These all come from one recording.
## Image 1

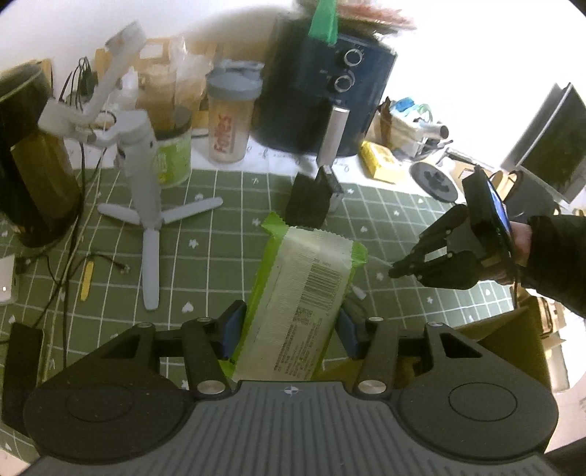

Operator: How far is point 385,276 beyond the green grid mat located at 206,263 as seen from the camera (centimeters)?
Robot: ~6.2cm
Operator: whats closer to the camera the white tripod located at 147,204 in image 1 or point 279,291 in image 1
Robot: point 279,291 in image 1
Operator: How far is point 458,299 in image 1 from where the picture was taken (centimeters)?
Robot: ~44.1cm
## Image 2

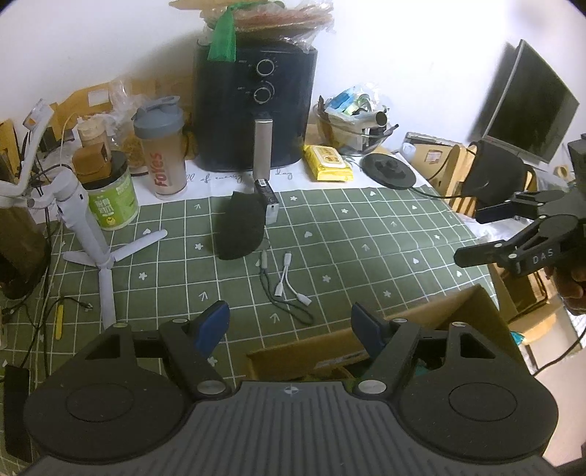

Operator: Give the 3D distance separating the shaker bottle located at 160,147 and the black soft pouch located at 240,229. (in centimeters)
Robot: ~20.2cm
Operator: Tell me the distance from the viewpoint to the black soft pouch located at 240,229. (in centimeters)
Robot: ~42.6cm
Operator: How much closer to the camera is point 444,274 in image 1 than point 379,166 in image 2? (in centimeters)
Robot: 37.5cm
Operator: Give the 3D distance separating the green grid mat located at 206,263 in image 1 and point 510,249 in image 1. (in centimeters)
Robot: ~39.8cm
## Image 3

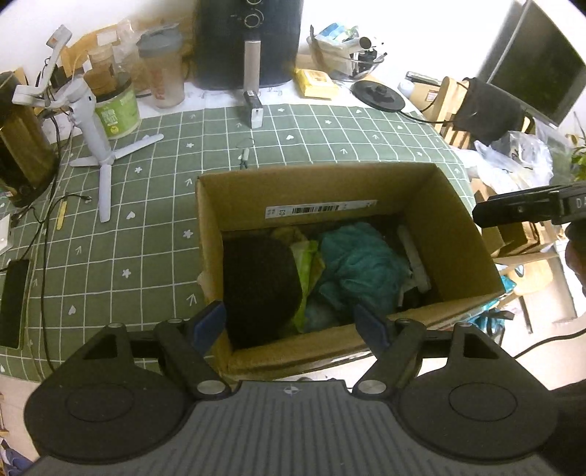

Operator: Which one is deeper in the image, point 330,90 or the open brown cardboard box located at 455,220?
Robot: point 330,90
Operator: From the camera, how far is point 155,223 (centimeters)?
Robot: ~37.8cm
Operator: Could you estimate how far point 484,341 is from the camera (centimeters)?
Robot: ~7.1cm
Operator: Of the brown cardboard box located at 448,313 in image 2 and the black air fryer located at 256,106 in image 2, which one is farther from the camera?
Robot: the black air fryer
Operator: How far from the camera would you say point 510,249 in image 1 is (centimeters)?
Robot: ~24.3cm
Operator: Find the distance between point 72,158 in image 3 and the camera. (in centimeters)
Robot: ~42.4cm
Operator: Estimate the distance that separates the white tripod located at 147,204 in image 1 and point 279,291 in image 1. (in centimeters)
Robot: ~25.7cm
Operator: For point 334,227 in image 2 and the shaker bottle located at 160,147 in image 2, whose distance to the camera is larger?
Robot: point 334,227 in image 2
